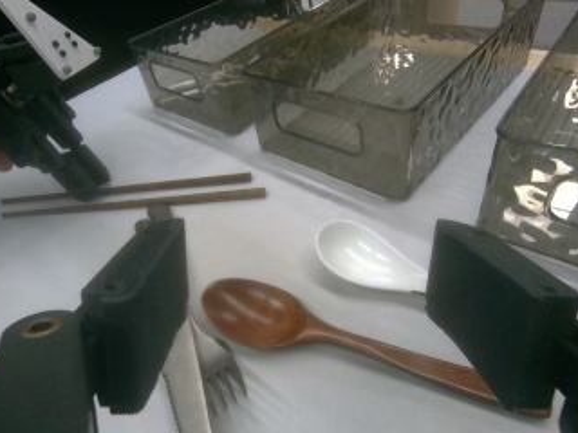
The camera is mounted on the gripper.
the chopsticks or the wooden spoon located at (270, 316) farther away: chopsticks
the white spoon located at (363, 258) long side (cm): 7
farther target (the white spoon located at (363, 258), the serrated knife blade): white spoon
